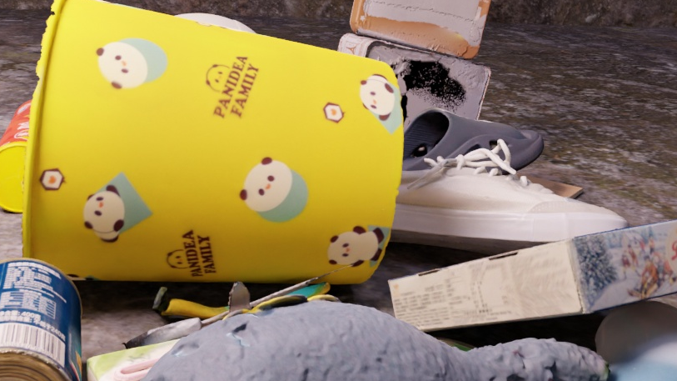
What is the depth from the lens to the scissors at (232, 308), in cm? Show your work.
Edge pixels: (135, 347), (346, 265)
Physical span across the line of sight ≈ 13.8 cm
Apparent span = sqrt((346 - 135)^2 + (347 - 265)^2) = 226 px
Focal length ≈ 760 px
Distance = focal length * physical span / apparent span = 760 * 13.8 / 226 = 46.4 cm
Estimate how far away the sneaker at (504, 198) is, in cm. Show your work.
Edge pixels: (393, 239), (626, 224)
Physical span across the line of sight ≈ 20.9 cm
Apparent span = sqrt((626 - 393)^2 + (239 - 224)^2) = 233 px
Distance = focal length * physical span / apparent span = 760 * 20.9 / 233 = 68.2 cm
